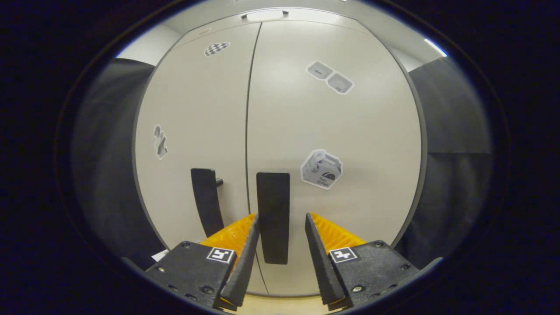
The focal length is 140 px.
If I drew a straight line from the surface at (x=203, y=74) to the surface at (x=267, y=75), how long would it be?

102 millimeters

Which of the surface at (x=399, y=129) and the surface at (x=173, y=226) is at the greater distance from the camera?

the surface at (x=173, y=226)

Please tell me the depth of the surface at (x=267, y=75) as seen from the camera.

146 millimeters

The surface at (x=332, y=157): less than 70 millimeters from camera? (yes/no)

no

camera to the surface at (x=368, y=108) distance pls

140 millimeters

